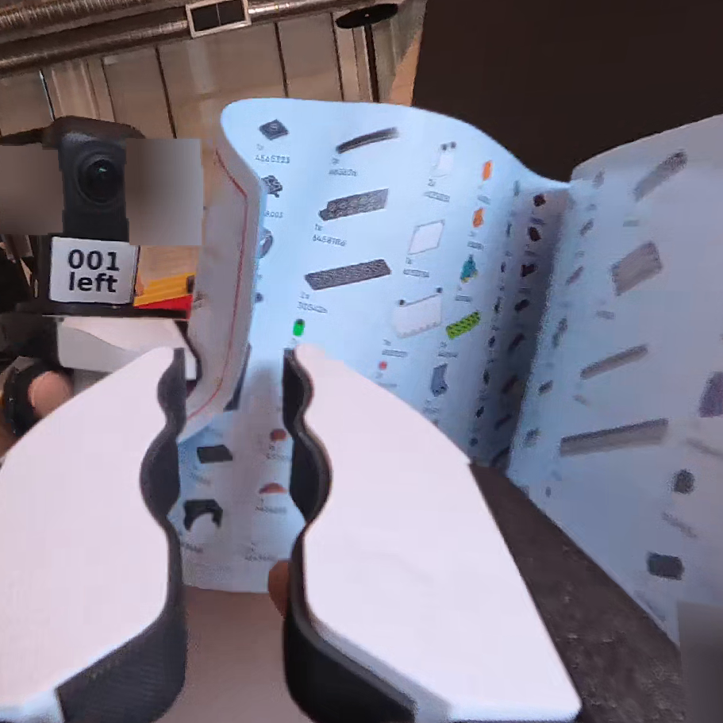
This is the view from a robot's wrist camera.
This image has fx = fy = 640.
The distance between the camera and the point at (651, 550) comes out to 14 cm.
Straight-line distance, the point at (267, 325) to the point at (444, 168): 6 cm.
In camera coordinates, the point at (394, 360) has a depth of 17 cm.
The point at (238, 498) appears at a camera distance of 16 cm.
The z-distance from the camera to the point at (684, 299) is 14 cm.
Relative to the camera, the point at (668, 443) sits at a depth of 14 cm.
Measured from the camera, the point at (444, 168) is 17 cm away.
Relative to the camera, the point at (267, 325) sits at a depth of 15 cm.
